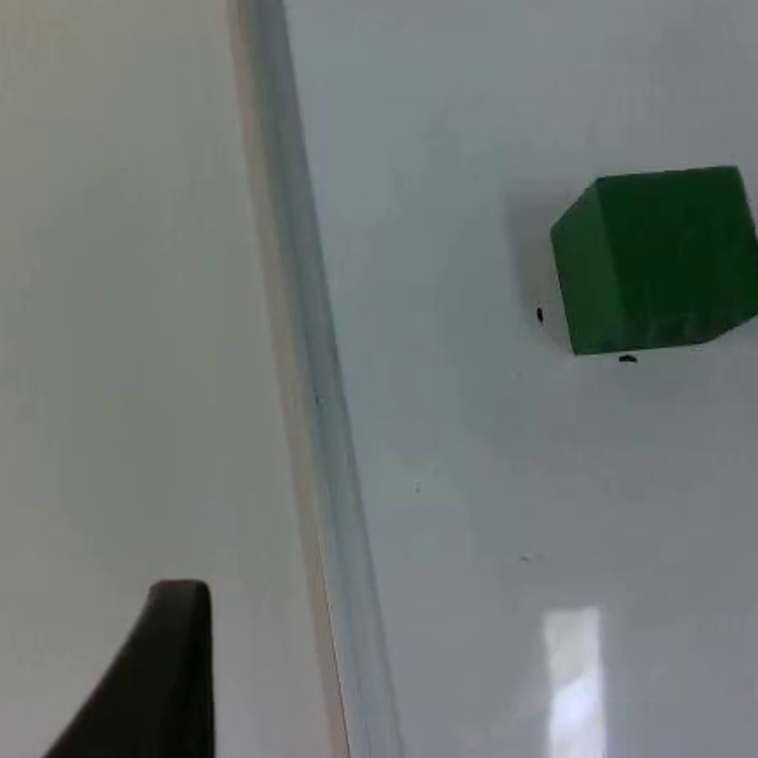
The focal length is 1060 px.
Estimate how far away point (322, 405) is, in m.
0.382
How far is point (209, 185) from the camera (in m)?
0.405
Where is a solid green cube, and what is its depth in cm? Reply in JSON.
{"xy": [658, 249], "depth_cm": 34.6}
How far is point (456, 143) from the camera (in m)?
0.412
